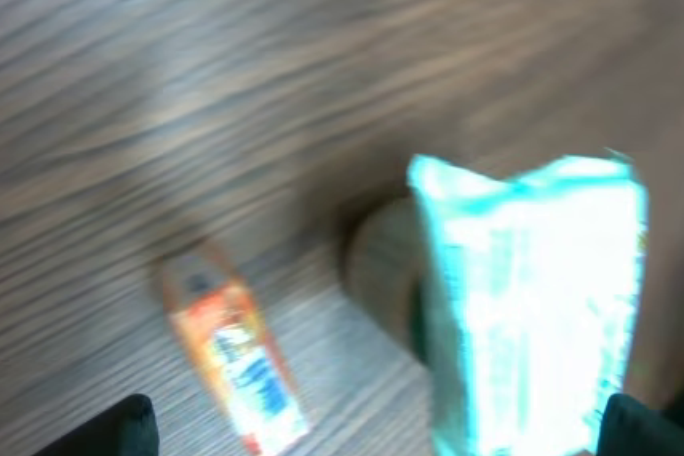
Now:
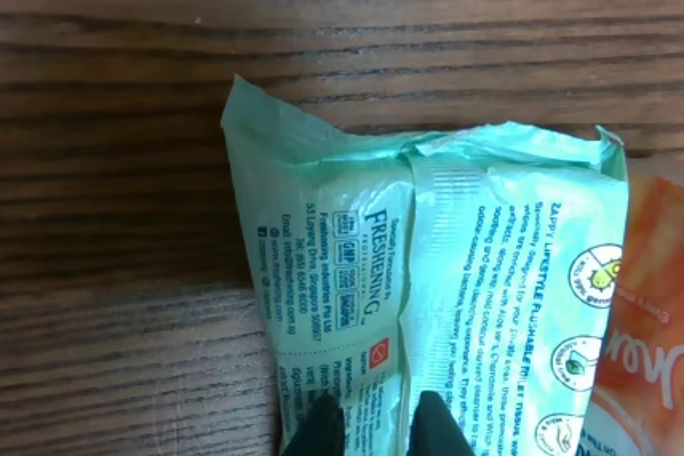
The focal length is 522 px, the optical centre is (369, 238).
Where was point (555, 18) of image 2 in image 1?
[92, 206]
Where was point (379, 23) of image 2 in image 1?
out of view
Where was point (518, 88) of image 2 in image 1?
[93, 248]
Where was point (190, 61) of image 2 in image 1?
out of view
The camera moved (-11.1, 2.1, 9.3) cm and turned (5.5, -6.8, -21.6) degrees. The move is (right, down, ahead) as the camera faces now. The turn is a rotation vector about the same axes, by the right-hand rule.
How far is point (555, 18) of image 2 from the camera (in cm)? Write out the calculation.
Match in image 1: (92, 206)
Lens distortion: small
Corrected for the turn = (92, 206) rotated by (-5.5, 6.8, 21.6) degrees = (188, 173)
Disparity in x = 188 - 555 = -367 px
Pixels from centre = 188 - 369 = -181 px
Depth = (focal length * move right - pixels from centre * move ahead) / disparity = (522 * (-11.1) - (-181) * 9.3) / (-367) = (-5794.2 - (-1683.3)) / (-367) = -4110.9 / (-367) = 11.2 cm
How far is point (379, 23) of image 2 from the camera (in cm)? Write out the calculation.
Match in image 1: out of view, so can't triangulate
Depth by eye ~ 10.3 cm
